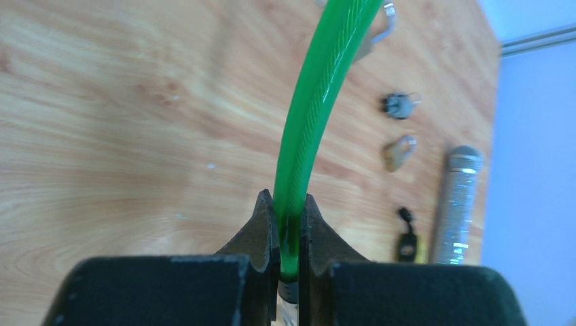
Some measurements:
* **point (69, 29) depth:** 15cm
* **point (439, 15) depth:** 46cm
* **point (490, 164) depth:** 66cm
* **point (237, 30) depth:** 22cm
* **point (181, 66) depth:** 19cm
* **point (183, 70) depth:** 19cm
